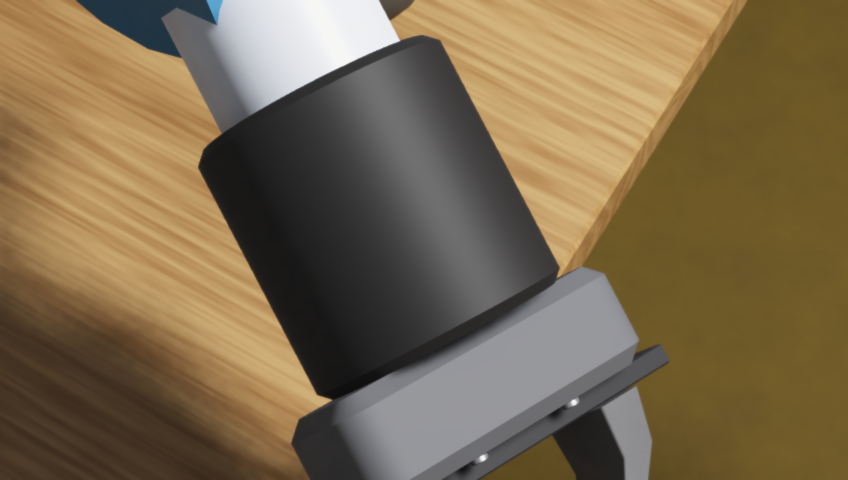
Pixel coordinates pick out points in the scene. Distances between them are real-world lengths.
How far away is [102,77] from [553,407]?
0.262 m

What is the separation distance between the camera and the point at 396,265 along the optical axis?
1.672 feet

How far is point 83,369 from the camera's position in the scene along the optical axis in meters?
0.676

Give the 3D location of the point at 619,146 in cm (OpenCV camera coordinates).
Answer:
(6.9, -3.3, 71.6)

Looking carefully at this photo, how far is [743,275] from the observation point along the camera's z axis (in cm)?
149.8

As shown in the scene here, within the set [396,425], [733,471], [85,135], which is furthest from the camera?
[733,471]

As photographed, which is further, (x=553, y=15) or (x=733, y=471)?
(x=733, y=471)

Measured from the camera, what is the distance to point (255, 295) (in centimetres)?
68.9

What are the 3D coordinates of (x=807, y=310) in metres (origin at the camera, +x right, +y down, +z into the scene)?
(0.280, 0.052, 1.485)

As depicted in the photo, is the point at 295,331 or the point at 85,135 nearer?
the point at 295,331

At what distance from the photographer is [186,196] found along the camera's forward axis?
70.6cm

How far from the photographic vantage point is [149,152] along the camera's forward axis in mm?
714

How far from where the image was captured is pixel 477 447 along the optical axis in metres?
0.521

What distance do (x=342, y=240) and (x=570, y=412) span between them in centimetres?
8.6

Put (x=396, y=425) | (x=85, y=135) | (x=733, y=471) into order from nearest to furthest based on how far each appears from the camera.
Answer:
(x=396, y=425) < (x=85, y=135) < (x=733, y=471)

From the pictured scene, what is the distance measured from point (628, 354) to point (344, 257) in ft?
0.298

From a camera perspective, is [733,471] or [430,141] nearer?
[430,141]

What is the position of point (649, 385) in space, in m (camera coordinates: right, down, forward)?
(0.162, 0.104, 1.458)

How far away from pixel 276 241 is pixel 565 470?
3.058 feet

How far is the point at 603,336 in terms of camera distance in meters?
0.549

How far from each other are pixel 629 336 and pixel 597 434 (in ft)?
0.092

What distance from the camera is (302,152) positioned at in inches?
20.12

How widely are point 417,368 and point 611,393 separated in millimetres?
67
